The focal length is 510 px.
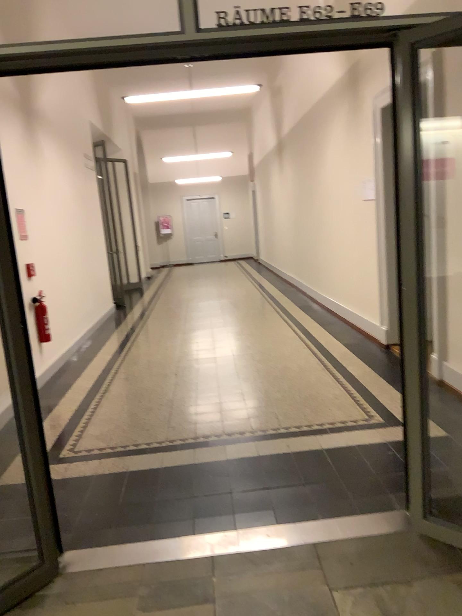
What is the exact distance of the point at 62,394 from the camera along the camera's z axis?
456 centimetres

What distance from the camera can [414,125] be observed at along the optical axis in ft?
6.61

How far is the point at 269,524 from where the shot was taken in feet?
8.02

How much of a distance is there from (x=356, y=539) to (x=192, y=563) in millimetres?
736

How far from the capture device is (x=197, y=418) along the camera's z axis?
3840mm

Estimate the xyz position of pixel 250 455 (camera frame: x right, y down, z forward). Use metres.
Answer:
(0.13, 0.96, 3.19)

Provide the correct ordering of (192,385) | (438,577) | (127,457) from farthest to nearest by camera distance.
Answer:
(192,385), (127,457), (438,577)

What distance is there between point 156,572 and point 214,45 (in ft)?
7.15

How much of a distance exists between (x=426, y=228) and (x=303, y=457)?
202 centimetres

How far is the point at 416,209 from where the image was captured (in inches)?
82.5

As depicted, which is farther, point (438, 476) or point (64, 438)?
point (64, 438)

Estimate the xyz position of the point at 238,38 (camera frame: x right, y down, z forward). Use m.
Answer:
(0.03, -1.03, 2.01)

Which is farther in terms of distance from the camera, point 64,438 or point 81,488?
point 64,438

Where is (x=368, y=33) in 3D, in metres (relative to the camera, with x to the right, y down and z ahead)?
(0.55, -1.07, 2.05)

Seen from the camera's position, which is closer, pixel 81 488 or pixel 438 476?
pixel 438 476

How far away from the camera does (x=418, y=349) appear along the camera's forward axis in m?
2.16

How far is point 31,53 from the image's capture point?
6.51 ft

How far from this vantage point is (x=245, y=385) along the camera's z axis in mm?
4480

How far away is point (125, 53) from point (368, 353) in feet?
12.3

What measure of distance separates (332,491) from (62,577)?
137 centimetres

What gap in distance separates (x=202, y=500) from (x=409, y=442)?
1138mm

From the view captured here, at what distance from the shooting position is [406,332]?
7.12 ft

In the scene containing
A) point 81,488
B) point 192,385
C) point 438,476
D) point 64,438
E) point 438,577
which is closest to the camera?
point 438,577
